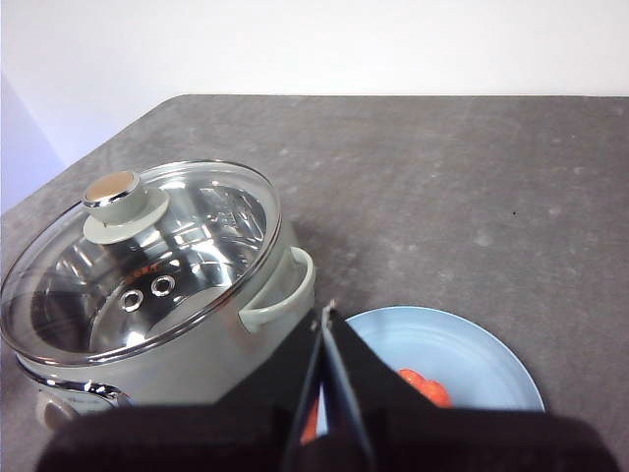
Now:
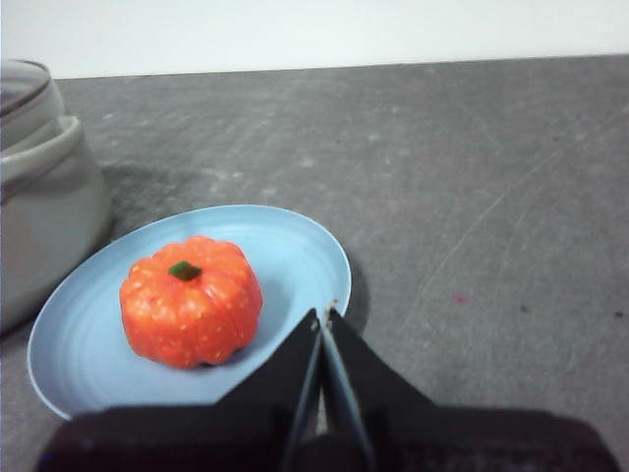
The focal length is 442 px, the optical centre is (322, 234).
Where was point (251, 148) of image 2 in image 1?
[422, 212]
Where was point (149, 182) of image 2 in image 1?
[332, 246]
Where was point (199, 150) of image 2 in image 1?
[372, 209]
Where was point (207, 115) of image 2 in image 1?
[375, 160]
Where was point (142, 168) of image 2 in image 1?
[323, 226]
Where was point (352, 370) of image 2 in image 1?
on the gripper
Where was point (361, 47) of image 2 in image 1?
[536, 76]
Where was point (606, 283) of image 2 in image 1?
out of view
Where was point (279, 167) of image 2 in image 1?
[454, 243]
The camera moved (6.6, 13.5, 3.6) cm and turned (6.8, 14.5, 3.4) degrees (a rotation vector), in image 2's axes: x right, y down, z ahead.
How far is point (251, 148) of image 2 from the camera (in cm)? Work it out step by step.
Same point in image 1: (422, 212)
Lens distortion: small
Without the rotation = (422, 212) rotated by (-6.8, -14.5, -3.4) degrees = (309, 262)
Disparity in y = 262 − 148 = 114 px
Pixels from centre = 262 − 234 = 28 px
Depth = (focal length × move down − pixels from centre × move ahead) / disparity = (442 × 13.5 − 28 × 3.6) / 114 = (5967 − 100.8) / 114 = 5866.2 / 114 = 51.5 cm
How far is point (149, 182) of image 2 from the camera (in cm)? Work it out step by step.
Same point in image 1: (332, 246)
Lens distortion: small
Without the rotation = (332, 246) rotated by (-6.8, -14.5, -3.4) degrees = (220, 303)
Disparity in y = 303 − 182 = 121 px
Pixels from centre = 303 − 234 = 69 px
Depth = (focal length × move down − pixels from centre × move ahead) / disparity = (442 × 13.5 − 69 × 3.6) / 121 = (5967 − 248.4) / 121 = 5718.6 / 121 = 47.3 cm
